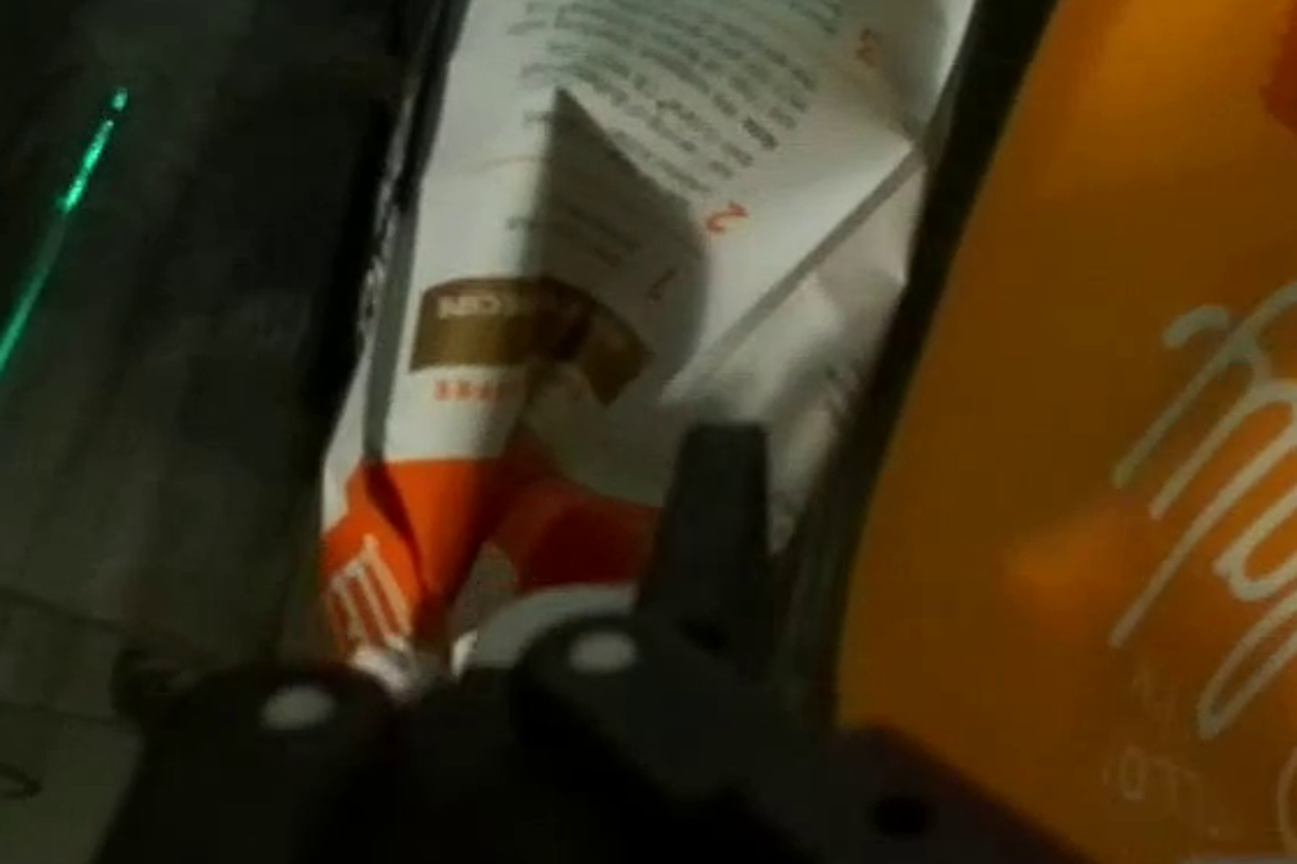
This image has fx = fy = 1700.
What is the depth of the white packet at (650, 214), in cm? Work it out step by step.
Real size ≈ 6.6 cm
Opposite edges: (399, 132), (897, 296)
Size in the image = √((897 - 399)² + (296 - 132)²) = 524 px
Depth = focal length × real size / size in the image = 1700 × 6.6 / 524 = 21.4 cm
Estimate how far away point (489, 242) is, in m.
0.187
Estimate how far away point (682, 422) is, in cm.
21.7
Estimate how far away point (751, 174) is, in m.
0.211
